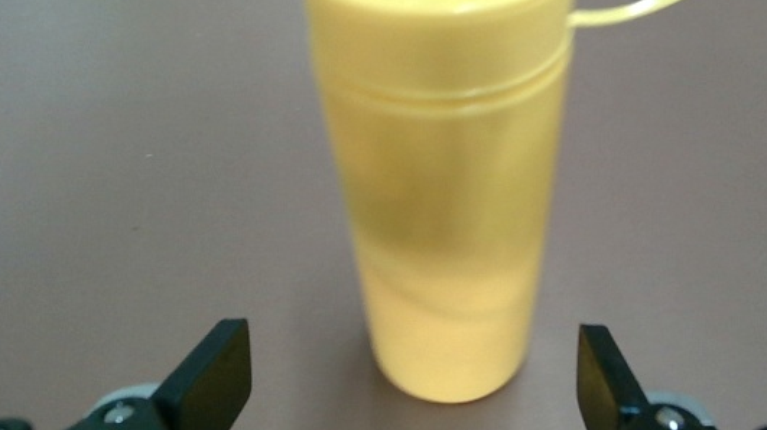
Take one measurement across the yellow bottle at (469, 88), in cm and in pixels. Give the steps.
Real span ≈ 5.5 cm
Opposite edges: (325, 112), (565, 73)
Span in the image = sqrt((565 - 325)^2 + (112 - 73)^2) = 243 px
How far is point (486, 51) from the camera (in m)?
0.108
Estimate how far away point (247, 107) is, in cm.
34.3
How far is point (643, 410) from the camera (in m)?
0.109
